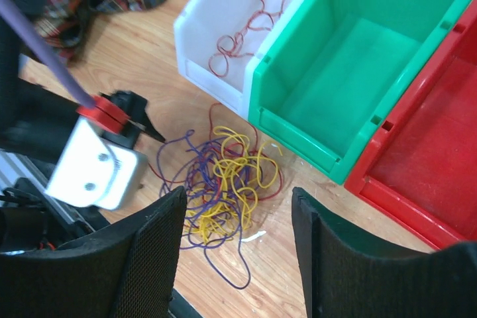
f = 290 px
### What is the forward (approach-axis) distance from the jaw tips to the green bin at (x=344, y=66)? No need to be exact.
0.20 m

### how far do the fingers have to go forward to get to the red bin at (x=462, y=132)
No need to be exact.
0.11 m

### Where does the red bin at (x=462, y=132) sit laterally compared with the fingertips? No need to be exact.
0.21 m to the right

### Lateral shift needed to align the end effector with the green bin at (x=344, y=66)? No need to be exact.
0.11 m to the right

